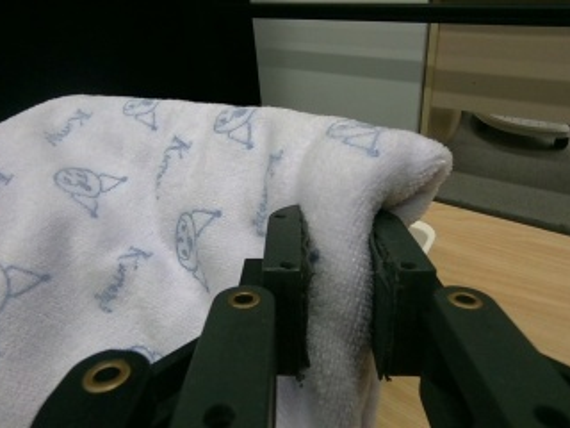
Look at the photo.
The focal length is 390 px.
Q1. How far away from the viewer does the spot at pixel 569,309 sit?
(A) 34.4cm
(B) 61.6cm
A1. (A)

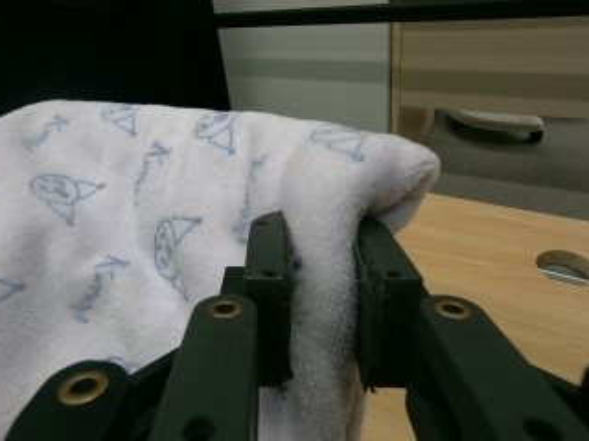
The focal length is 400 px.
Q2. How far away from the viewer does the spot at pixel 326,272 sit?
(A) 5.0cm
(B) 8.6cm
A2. (B)

